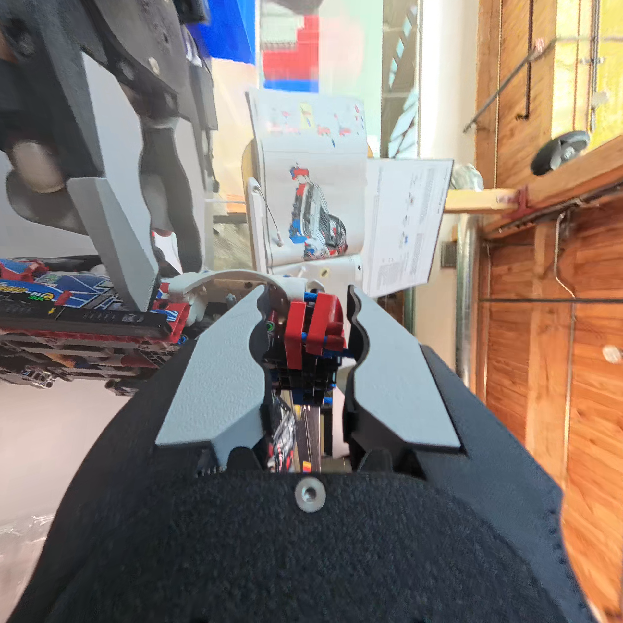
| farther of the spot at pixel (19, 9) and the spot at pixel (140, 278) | The spot at pixel (140, 278). |
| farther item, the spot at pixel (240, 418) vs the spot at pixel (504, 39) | The spot at pixel (504, 39). |
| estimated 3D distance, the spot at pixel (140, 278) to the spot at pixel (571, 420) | 380 centimeters. |
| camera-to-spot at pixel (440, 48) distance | 378 centimeters. |
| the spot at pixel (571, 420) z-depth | 260 centimeters. |
